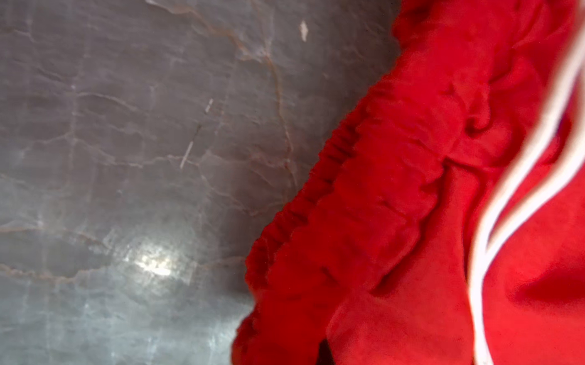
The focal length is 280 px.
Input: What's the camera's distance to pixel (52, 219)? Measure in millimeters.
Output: 98 mm
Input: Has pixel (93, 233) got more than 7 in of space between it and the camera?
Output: no
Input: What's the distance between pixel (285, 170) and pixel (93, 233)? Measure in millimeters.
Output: 71 mm
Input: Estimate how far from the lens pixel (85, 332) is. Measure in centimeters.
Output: 10.6 cm
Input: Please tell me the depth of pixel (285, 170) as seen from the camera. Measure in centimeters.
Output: 10.5 cm
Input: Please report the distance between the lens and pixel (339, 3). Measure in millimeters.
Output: 96 mm
